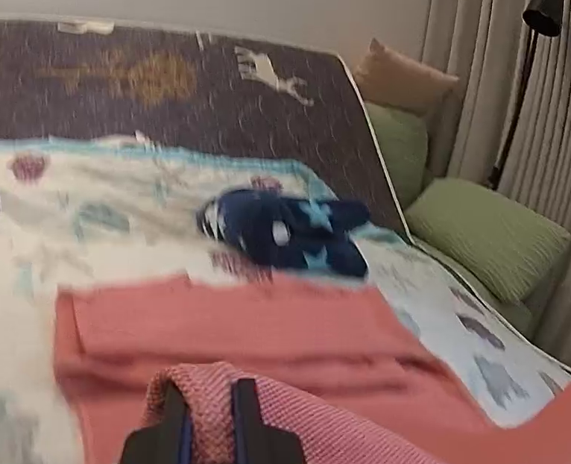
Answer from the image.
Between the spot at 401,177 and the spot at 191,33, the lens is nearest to the spot at 191,33.
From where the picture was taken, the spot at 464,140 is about 1.63 m away.
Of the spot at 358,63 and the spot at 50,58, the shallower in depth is the spot at 50,58.
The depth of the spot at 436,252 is 1.36 m.
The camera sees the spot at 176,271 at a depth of 0.58 m.
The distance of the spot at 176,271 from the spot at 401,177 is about 1.15 m.
